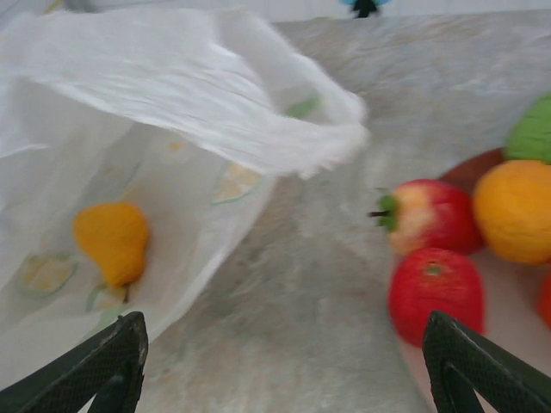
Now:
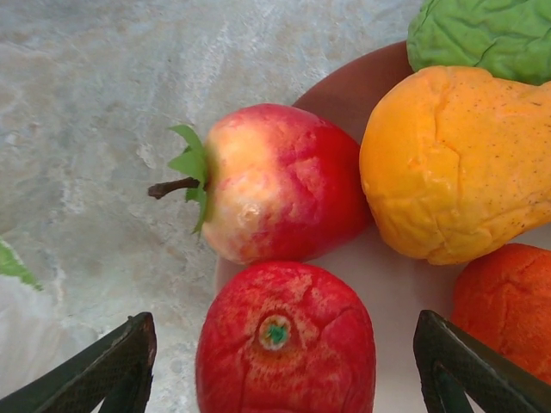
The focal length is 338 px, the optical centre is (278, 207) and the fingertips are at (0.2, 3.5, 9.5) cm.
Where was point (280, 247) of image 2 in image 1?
[432, 242]
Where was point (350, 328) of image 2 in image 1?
[469, 272]
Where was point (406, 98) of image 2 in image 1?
[497, 173]
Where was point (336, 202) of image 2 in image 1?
[460, 225]
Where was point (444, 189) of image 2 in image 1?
[518, 214]
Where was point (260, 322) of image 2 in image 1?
[425, 265]
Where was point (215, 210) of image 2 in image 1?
[398, 225]
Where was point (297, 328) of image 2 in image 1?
[443, 268]
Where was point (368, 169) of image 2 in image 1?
[477, 209]
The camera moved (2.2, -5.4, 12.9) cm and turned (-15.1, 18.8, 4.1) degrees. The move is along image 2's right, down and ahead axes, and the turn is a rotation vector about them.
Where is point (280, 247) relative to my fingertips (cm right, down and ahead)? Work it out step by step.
In image 1: (432, 242)
Lens distortion: small
Corrected for the turn = (432, 242) rotated by (15.1, -18.8, -4.1) degrees = (311, 146)
Parallax in y = 146 - 247 = -101 px
Pixels from centre = 146 - 207 = -61 px
Depth = (focal length * move down - pixels from centre * move ahead) / parallax = (338 * (-5.4) - (-61) * 12.9) / (-101) = (-1825.2 - (-786.9)) / (-101) = -1038.3 / (-101) = 10.3 cm
Right of the camera = (x - centre x) * depth / focal length = (280 - 278) * 10.3 / 338 = 0.1 cm
Down from the camera = (y - centre y) * depth / focal length = (247 - 207) * 10.3 / 338 = 1.2 cm
Offset = (right, down, depth) - fingertips = (0.1, 1.2, 10.3) - (0.2, 3.5, 9.5) = (-0.1, -2.3, 0.8) cm
Would the fingertips close on that exact spot? no
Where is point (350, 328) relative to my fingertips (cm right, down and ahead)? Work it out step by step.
In image 1: (469, 272)
Lens distortion: small
Corrected for the turn = (469, 272) rotated by (15.1, -18.8, -4.1) degrees = (341, 171)
Parallax in y = 171 - 328 = -157 px
Pixels from centre = 171 - 207 = -36 px
Depth = (focal length * move down - pixels from centre * move ahead) / parallax = (338 * (-5.4) - (-36) * 12.9) / (-157) = (-1825.2 - (-464.4)) / (-157) = -1360.8 / (-157) = 8.7 cm
Right of the camera = (x - centre x) * depth / focal length = (350 - 278) * 8.7 / 338 = 1.9 cm
Down from the camera = (y - centre y) * depth / focal length = (328 - 207) * 8.7 / 338 = 3.1 cm
Offset = (right, down, depth) - fingertips = (1.9, 3.1, 8.7) - (0.2, 3.5, 9.5) = (1.7, -0.4, -0.8) cm
Would the fingertips close on that exact spot? yes
